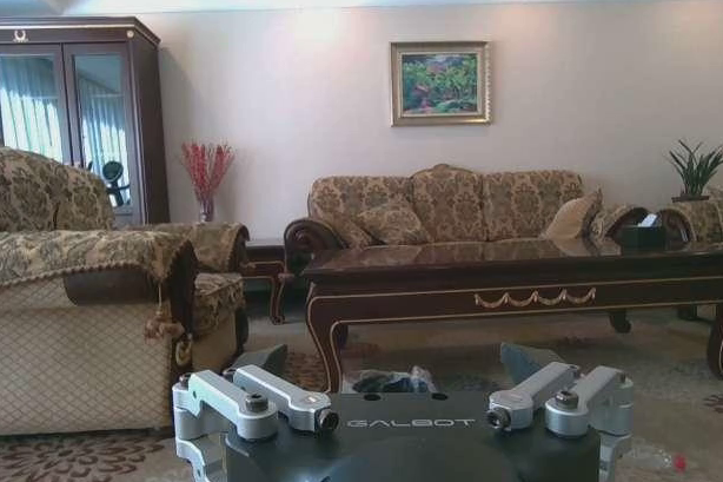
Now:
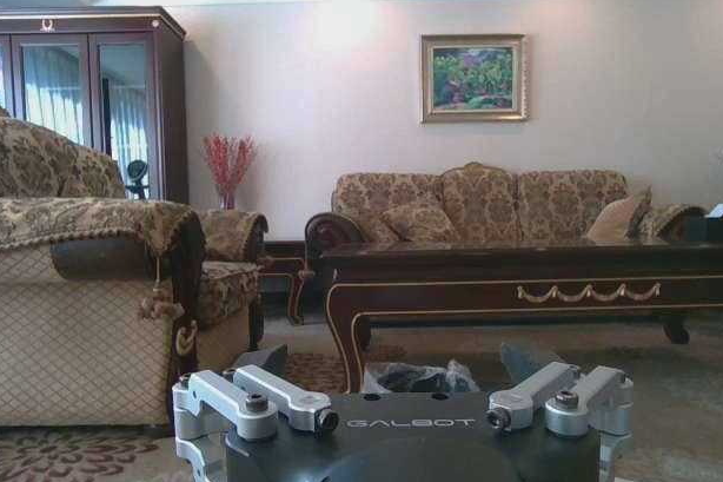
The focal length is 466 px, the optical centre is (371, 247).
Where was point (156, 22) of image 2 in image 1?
[130, 33]
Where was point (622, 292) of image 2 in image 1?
[563, 297]
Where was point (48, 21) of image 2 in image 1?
[21, 32]
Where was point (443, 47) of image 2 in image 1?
[411, 54]
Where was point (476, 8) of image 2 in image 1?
[442, 16]
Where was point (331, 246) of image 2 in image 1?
[309, 252]
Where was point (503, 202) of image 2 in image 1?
[469, 202]
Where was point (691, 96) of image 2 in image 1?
[641, 99]
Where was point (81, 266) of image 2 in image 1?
[91, 294]
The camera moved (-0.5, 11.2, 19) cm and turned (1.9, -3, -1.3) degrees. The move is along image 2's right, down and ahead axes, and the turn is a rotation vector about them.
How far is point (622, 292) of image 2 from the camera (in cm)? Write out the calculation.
In image 1: (563, 297)
Lens distortion: small
Without the rotation = (563, 297) rotated by (-1.9, 3, 1.3) degrees = (592, 319)
Disparity in x = 592 - 622 = -30 px
Pixels from centre = 592 - 371 = 221 px
Depth = (focal length * move right - pixels from centre * move ahead) / disparity = (466 * (-0.5) - 221 * 19) / (-30) = (-233 - 4199) / (-30) = -4432 / (-30) = 147.7 cm
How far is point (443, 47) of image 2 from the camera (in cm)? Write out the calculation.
In image 1: (411, 54)
Lens distortion: small
Without the rotation = (411, 54) rotated by (-1.9, 3, 1.3) degrees = (439, 72)
Disparity in y = 72 - 47 = 25 px
Pixels from centre = 72 - 247 = -175 px
Depth = (focal length * move down - pixels from centre * move ahead) / disparity = (466 * 11.2 - (-175) * 19) / 25 = (5219.2 - (-3325)) / 25 = 8544.2 / 25 = 341.8 cm
